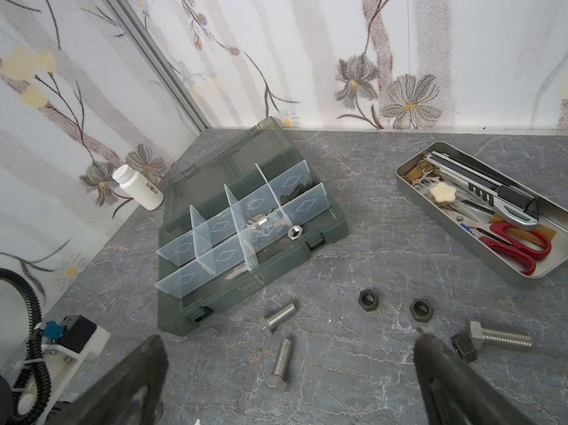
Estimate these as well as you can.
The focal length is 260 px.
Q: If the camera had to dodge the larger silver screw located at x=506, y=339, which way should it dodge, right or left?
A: left
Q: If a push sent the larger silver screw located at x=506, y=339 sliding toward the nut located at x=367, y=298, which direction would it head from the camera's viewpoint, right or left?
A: left
